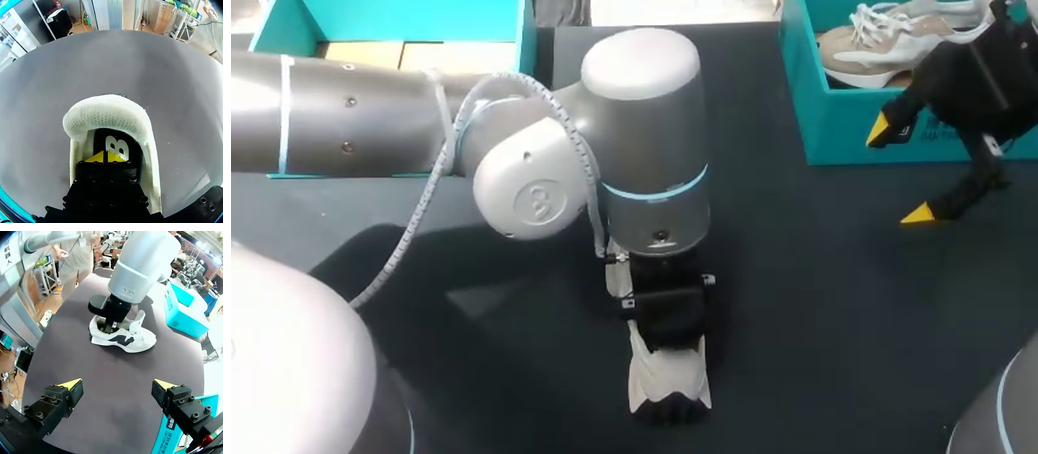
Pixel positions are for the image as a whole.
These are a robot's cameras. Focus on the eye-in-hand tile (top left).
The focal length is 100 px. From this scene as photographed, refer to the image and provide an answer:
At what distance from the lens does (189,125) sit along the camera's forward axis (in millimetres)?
148

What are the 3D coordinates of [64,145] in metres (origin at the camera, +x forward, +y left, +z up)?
(0.152, 0.084, -0.060)

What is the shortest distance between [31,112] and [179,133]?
312 mm

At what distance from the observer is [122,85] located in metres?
0.171

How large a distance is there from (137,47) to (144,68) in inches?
2.73

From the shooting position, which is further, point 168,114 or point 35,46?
point 35,46

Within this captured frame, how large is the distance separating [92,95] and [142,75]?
0.338ft

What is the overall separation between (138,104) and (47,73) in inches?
8.49

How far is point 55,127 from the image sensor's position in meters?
0.159

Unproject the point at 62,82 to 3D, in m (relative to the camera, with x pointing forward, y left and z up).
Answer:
(0.180, 0.101, 0.061)

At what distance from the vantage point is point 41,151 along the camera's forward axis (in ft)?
0.491

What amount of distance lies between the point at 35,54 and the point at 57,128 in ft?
0.948

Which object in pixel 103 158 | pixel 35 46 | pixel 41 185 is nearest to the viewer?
pixel 103 158

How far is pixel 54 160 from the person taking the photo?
146 millimetres

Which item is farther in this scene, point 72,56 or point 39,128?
point 72,56

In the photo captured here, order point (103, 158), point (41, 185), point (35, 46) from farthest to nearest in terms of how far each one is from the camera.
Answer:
point (35, 46) > point (41, 185) > point (103, 158)

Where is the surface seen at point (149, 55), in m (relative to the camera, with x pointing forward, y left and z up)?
(0.187, -0.090, 0.130)

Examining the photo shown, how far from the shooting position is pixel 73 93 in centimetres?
17.3

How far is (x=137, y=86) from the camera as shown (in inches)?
6.68

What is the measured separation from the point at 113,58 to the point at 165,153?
209 millimetres

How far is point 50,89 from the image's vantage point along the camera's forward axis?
178 mm

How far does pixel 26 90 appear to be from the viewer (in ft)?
0.606

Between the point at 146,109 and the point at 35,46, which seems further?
the point at 35,46
